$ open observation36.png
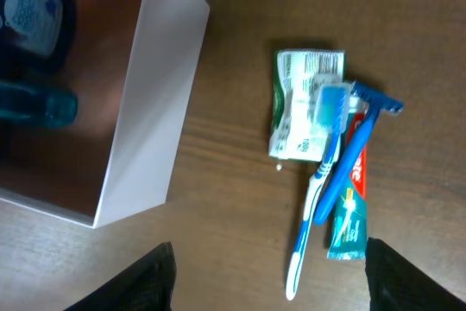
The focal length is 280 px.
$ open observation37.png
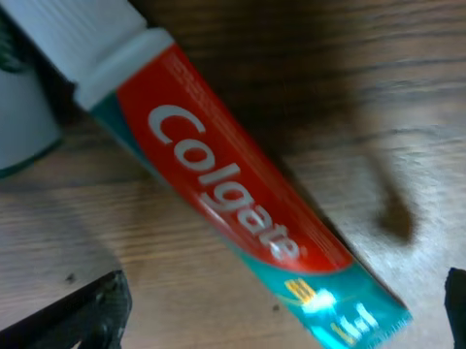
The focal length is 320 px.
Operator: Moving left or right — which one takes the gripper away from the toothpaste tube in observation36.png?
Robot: left
